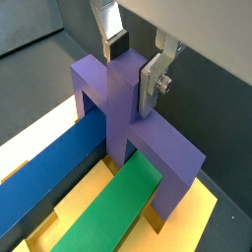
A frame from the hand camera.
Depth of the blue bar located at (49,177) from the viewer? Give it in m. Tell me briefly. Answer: 0.156 m or so.
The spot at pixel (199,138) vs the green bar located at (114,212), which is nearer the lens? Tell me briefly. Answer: Pretty sure it's the green bar located at (114,212).
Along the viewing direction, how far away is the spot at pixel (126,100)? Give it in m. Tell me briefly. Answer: Roughly 0.127 m from the viewpoint.
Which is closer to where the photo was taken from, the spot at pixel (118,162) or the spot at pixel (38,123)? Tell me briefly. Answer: Closer: the spot at pixel (118,162)
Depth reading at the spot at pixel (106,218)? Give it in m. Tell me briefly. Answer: Looks like 0.144 m.
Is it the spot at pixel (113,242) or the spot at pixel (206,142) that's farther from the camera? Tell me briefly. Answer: The spot at pixel (206,142) is the more distant one.
